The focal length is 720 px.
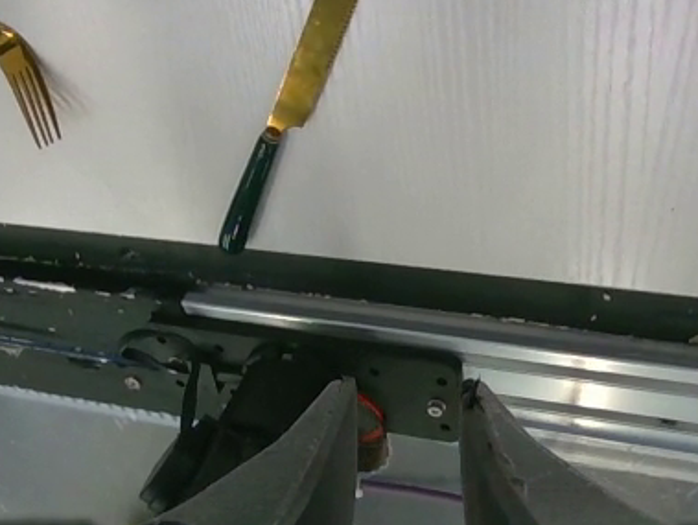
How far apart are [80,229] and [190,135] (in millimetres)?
114

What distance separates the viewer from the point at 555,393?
1.265ft

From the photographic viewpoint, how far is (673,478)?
1.287ft

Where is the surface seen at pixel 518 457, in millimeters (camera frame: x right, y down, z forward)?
(23, 27, 96)

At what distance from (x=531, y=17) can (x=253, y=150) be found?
0.142m

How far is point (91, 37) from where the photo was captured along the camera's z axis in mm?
345

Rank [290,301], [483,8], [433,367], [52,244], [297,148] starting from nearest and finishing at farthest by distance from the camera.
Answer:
[483,8] < [297,148] < [433,367] < [290,301] < [52,244]

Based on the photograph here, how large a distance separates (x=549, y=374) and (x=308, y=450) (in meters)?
0.302

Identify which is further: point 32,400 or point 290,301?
point 32,400

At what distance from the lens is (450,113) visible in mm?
305

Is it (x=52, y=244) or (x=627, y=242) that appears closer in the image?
(x=627, y=242)

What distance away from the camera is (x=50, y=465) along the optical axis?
63.9cm

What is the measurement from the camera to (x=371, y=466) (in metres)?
0.473

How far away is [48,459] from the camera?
63.1 centimetres

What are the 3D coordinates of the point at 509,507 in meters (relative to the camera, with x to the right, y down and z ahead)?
(0.018, 0.028, 0.080)

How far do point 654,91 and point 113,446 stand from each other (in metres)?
0.484

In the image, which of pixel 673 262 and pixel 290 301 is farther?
pixel 290 301

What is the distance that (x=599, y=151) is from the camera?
0.292 meters

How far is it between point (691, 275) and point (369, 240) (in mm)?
154

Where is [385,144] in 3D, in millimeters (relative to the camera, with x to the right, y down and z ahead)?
(17, -53, 326)

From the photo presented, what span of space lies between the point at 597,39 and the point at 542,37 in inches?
0.81

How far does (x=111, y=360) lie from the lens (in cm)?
50.0

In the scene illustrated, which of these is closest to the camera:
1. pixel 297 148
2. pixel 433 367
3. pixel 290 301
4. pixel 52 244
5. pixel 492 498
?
pixel 492 498
